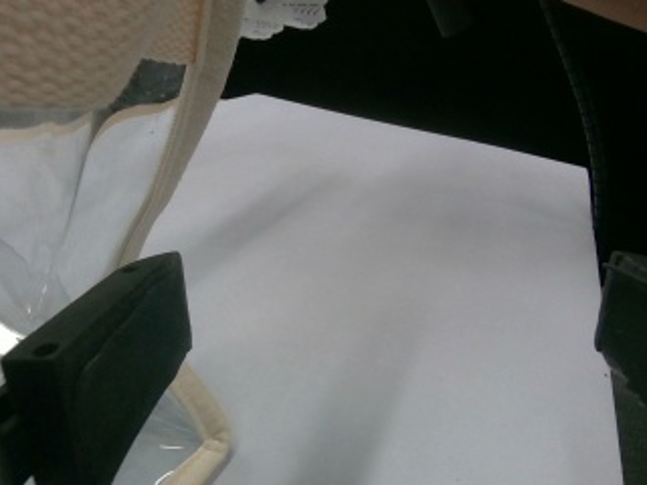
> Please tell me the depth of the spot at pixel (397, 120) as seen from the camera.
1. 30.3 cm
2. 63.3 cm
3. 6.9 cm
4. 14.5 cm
2
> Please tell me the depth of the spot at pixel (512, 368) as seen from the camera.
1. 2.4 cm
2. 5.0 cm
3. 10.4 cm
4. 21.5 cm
4
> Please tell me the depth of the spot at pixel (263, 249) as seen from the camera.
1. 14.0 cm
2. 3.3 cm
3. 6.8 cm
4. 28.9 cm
4
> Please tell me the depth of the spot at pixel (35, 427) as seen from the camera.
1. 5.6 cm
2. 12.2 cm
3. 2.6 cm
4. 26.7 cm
1
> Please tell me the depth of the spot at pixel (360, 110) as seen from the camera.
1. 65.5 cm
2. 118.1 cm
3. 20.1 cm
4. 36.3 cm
1
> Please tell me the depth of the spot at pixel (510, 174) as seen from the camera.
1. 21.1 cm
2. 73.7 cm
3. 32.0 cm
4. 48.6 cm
4
